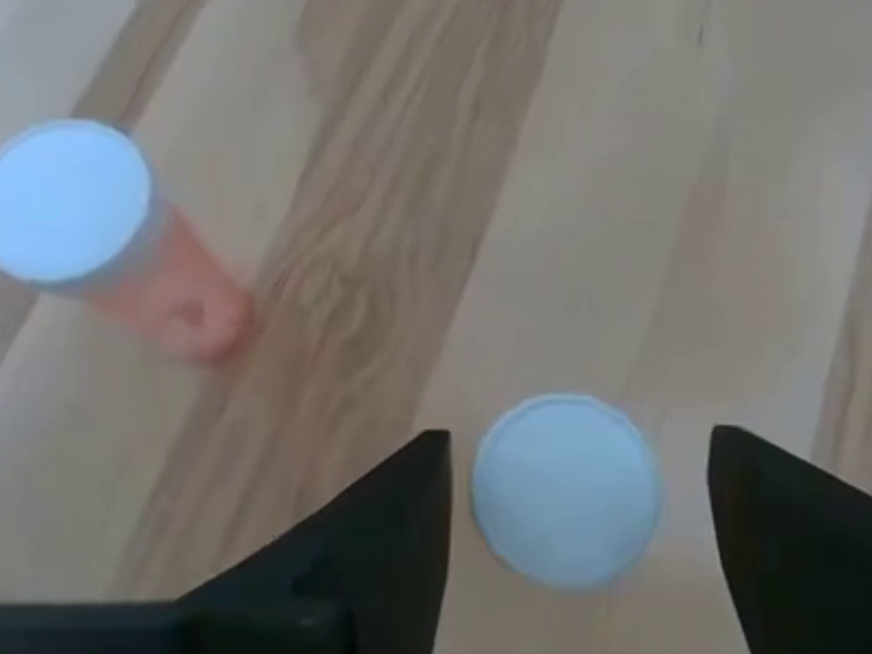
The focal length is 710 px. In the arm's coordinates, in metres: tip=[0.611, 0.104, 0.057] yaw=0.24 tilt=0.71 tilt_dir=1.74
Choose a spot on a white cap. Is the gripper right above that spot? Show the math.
White cap: at (567, 487)
Spot straight below the gripper: (559, 459)
Gap right in the image ≈ -0.001 m
Gap up in the image ≈ -0.006 m
Image right, in the arm's axes = (cos(yaw), sin(yaw)) = (cos(0.24), sin(0.24)) = (0.971, 0.238)
Image up, in the arm's axes = (-sin(yaw), cos(yaw)) = (-0.238, 0.971)
Move = gap right × image right + gap up × image up = -0.001 × (0.971, 0.238) + (-0.006) × (-0.238, 0.971) = (0.000, -0.006) m
Goal = tip + move = (0.611, 0.104) + (0.000, -0.006) = (0.611, 0.098) m
Length of the move = √(0.000² + (-0.006)²) = 0.006 m
Lined up (within 0.02 m)? 0.006 < 0.02, so yes
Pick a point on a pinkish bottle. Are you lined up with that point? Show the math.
Pinkish bottle: at (80, 225)
Spot straight below the gripper: (559, 459)
Gap right in the image ≈ -0.071 m
Gap up in the image ≈ 0.031 m
Image right, in the arm's axes = (cos(yaw), sin(yaw)) = (cos(0.24), sin(0.24)) = (0.971, 0.238)
Image up, in the arm's axes = (-sin(yaw), cos(yaw)) = (-0.238, 0.971)
Move = gap right × image right + gap up × image up = -0.071 × (0.971, 0.238) + 0.031 × (-0.238, 0.971) = (-0.076, 0.013) m
Goal = tip + move = (0.611, 0.104) + (-0.076, 0.013) = (0.535, 0.117) m
Length of the move = √((-0.076)² + 0.013²) = 0.077 m
Lined up (within 0.02 m)? 0.077 ≥ 0.02, so no
